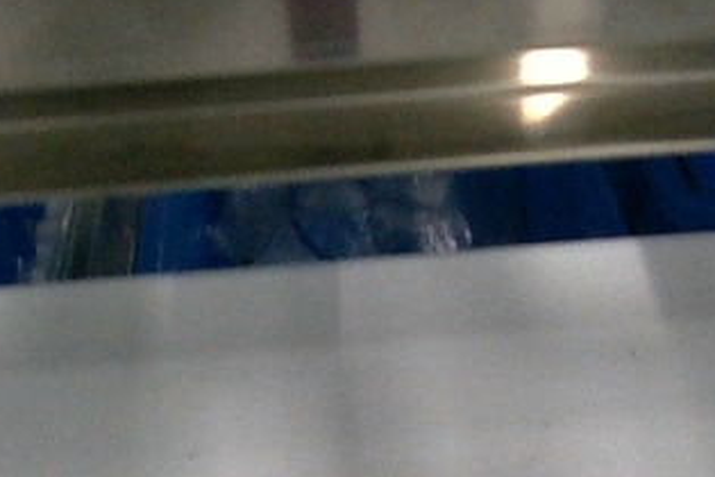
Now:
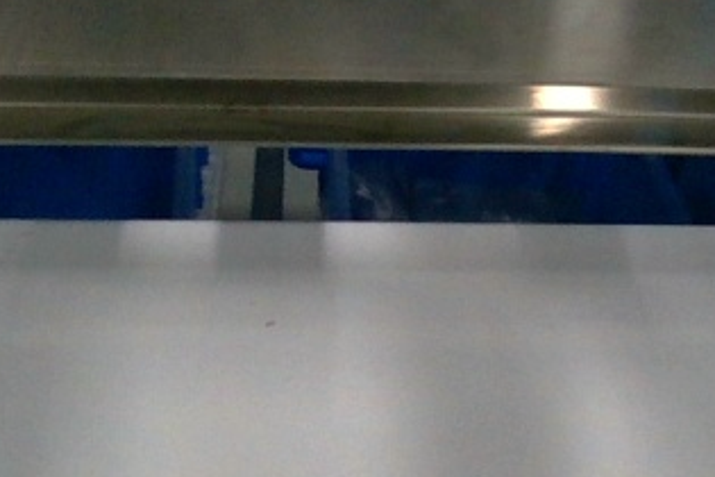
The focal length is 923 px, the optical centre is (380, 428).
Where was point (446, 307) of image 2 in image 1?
[32, 436]
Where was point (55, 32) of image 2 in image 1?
out of view
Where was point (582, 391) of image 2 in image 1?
out of view
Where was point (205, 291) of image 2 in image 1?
out of view
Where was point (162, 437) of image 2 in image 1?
out of view
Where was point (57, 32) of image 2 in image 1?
out of view
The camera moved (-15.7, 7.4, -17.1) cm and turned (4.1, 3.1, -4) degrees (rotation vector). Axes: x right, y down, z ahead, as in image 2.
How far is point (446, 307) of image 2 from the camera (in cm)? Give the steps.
Match in image 1: (32, 436)
Lens distortion: small
Without the rotation = (32, 436) rotated by (-4.1, -3.1, 4) degrees = (-29, 476)
Disparity in x = -29 - 446 = -475 px
Pixels from centre = -29 - 380 = -409 px
Depth = (focal length × move right - pixels from centre × move ahead) / disparity = (923 × (-15.7) - (-409) × (-17.1)) / (-475) = (-14491.1 - 6993.9) / (-475) = -21485 / (-475) = 45.2 cm
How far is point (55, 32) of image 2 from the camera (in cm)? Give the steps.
Match in image 1: out of view, so can't triangulate
Depth by eye ≈ 34.0 cm
